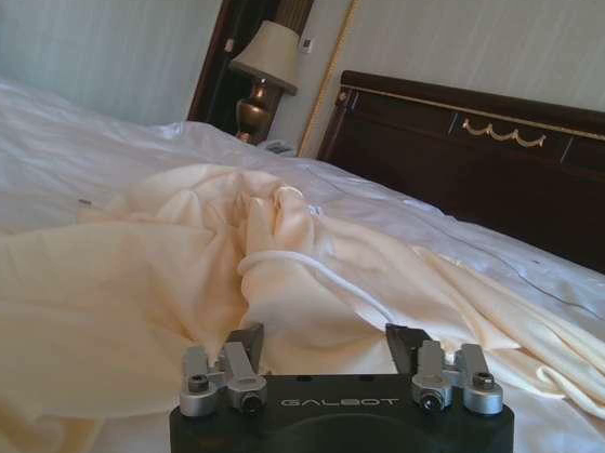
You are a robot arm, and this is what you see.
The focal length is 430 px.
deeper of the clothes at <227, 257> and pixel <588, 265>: pixel <588, 265>
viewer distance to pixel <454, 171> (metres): 1.86
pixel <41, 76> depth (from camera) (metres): 3.01
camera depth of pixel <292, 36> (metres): 2.53
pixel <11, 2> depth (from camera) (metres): 2.78
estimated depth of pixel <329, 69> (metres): 2.55
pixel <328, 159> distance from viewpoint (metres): 2.41
